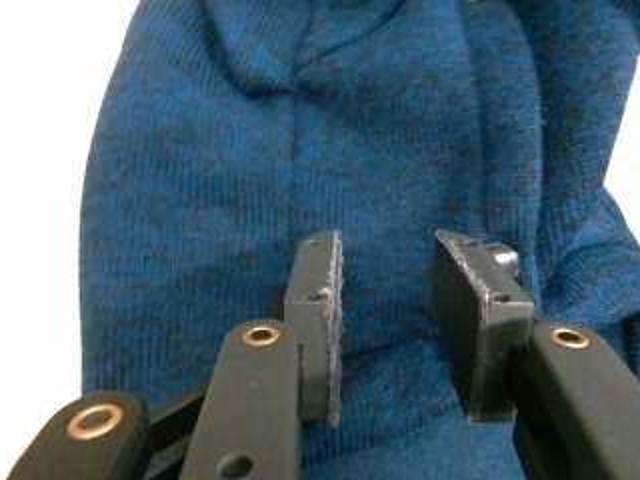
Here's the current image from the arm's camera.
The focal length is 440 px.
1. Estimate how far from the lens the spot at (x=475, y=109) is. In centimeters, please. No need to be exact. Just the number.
15
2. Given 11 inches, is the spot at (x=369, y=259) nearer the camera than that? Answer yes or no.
yes
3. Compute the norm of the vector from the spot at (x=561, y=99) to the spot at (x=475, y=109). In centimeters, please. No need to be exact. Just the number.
3
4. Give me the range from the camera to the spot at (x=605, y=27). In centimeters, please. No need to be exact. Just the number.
14
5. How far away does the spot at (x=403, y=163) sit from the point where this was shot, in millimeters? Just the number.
152
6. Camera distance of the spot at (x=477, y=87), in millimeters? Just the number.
156
